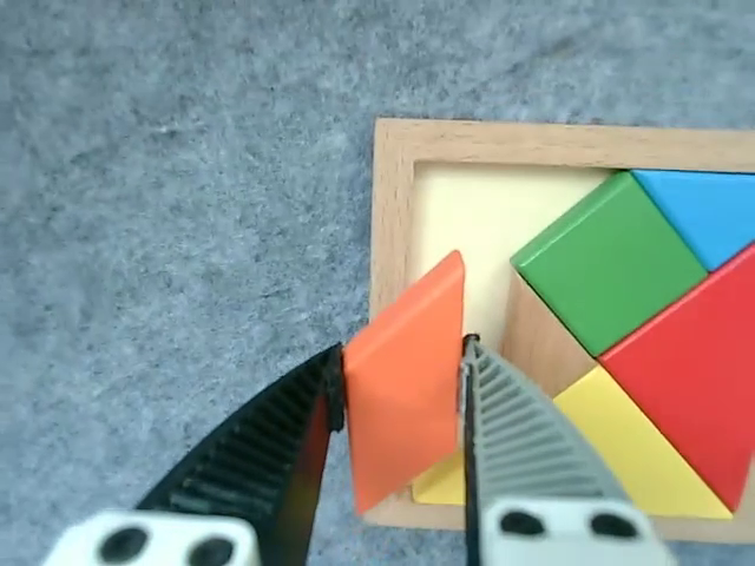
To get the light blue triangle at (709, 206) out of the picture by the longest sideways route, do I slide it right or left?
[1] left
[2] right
[1]

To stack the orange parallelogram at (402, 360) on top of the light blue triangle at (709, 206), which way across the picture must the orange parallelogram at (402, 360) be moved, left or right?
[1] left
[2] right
[2]

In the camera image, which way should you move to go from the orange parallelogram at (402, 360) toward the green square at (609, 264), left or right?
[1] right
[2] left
[1]

